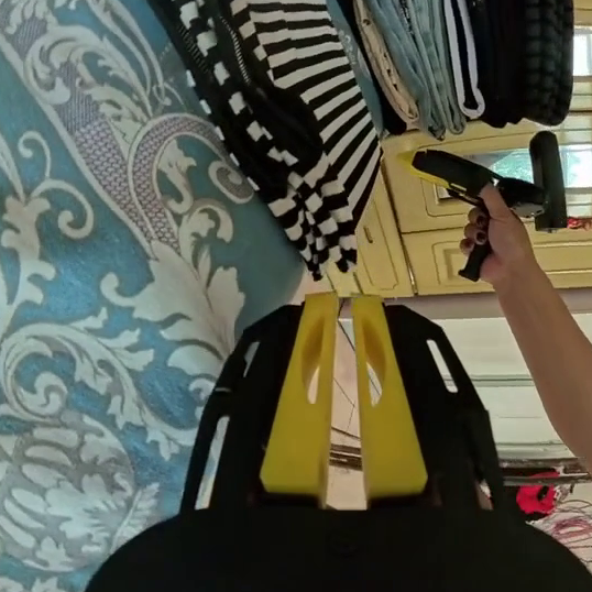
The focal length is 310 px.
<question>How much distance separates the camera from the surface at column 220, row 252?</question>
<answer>Roughly 18.4 cm.</answer>
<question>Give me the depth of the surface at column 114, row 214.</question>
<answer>Roughly 13.1 cm.</answer>
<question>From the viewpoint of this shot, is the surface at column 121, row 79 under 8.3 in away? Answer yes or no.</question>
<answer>Yes.</answer>
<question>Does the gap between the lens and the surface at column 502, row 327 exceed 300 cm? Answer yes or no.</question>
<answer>No.</answer>
